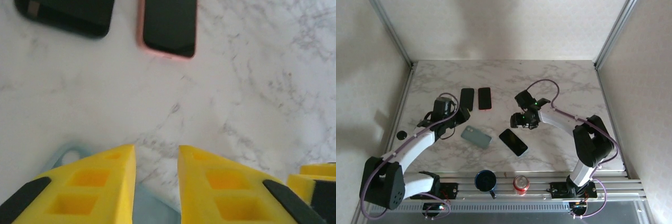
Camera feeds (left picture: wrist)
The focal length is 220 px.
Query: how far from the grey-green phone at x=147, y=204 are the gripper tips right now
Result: Close to 0.141 metres.
